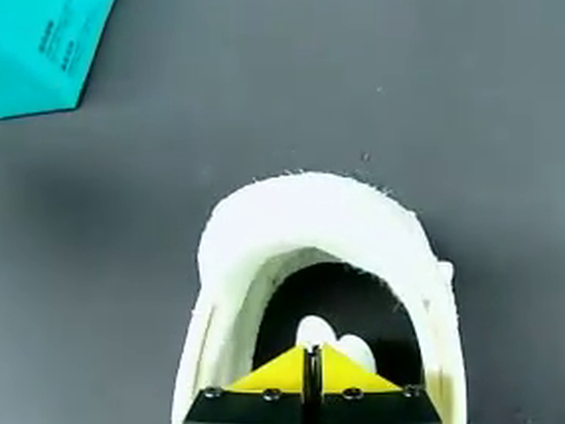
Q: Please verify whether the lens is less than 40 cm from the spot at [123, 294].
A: Yep
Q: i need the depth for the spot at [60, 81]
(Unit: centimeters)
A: It's roughly 21.0 cm from the lens.
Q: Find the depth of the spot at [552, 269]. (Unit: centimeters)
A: 16.1 cm, roughly.
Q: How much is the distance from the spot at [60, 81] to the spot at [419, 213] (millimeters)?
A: About 209 mm.
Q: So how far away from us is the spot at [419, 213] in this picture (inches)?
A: About 7.0 in from the camera.
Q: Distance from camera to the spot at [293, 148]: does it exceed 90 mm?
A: Yep
